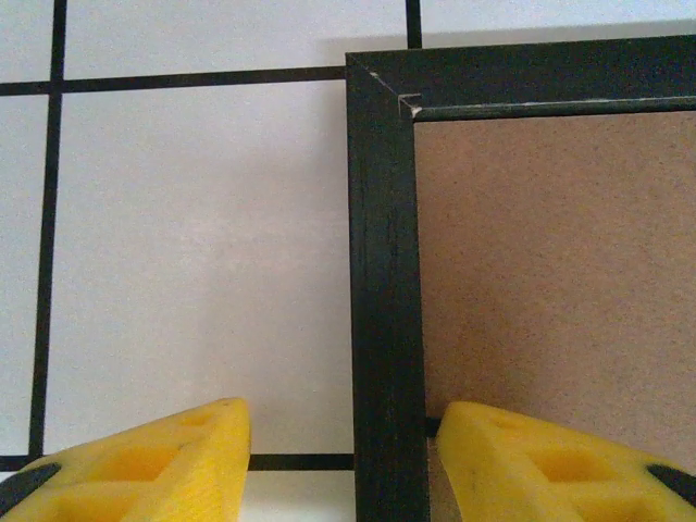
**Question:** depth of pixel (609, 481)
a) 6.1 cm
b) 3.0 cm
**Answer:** a) 6.1 cm

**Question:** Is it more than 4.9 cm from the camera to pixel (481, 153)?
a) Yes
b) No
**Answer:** a) Yes

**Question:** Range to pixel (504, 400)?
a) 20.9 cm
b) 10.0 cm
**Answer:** b) 10.0 cm

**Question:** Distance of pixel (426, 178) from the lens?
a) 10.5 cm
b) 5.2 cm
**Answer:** a) 10.5 cm

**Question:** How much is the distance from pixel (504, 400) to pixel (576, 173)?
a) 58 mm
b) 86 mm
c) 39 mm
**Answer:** a) 58 mm

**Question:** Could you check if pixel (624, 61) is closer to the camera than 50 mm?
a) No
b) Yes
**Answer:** a) No

